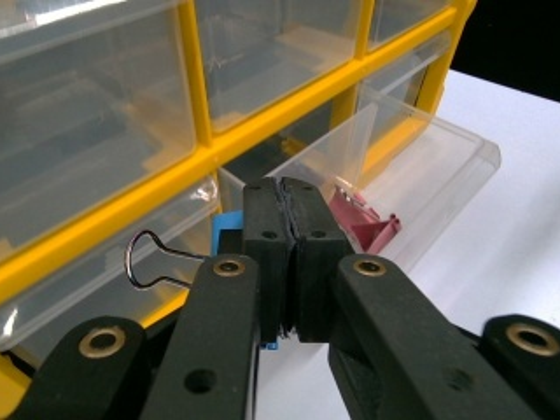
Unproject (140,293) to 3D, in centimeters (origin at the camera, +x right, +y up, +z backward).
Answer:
(-7.6, -4.5, -20.1)

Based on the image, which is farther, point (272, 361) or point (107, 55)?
point (272, 361)

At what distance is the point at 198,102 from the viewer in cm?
15.9

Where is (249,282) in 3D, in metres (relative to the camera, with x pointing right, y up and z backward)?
(-0.006, -0.014, -0.072)

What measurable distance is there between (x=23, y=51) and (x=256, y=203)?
0.072m

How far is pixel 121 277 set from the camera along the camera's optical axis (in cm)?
17.9

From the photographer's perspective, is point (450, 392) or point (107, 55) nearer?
point (450, 392)

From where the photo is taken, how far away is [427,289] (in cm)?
26.9

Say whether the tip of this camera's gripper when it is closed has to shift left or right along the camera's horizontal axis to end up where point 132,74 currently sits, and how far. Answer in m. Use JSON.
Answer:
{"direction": "left", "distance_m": 0.054}

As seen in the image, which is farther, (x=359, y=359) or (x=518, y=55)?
(x=518, y=55)

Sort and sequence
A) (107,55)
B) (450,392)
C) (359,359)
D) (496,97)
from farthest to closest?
(496,97) → (107,55) → (359,359) → (450,392)

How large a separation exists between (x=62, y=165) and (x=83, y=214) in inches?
0.95

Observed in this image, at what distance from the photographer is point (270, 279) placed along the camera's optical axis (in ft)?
0.285

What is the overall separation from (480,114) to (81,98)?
41.3 cm

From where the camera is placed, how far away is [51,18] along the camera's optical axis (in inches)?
3.69

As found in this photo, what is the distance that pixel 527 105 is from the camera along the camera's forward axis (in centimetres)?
43.2

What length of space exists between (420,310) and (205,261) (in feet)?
0.136

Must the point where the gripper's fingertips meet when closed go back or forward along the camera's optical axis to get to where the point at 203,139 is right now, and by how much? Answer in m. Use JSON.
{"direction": "forward", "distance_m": 0.061}

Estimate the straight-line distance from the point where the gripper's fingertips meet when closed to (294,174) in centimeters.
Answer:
10.2

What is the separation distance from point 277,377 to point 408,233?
0.118 meters

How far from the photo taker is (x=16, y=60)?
101 millimetres

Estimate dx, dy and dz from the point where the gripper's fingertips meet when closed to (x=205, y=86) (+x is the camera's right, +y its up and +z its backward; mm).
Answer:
(-33, 54, -45)

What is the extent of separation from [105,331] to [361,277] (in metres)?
0.048

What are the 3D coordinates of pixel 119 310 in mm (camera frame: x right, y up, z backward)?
(-85, -53, -195)

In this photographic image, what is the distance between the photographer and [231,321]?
62 millimetres

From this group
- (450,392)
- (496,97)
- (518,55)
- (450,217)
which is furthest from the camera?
(518,55)

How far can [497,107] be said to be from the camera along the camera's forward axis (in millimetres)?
428
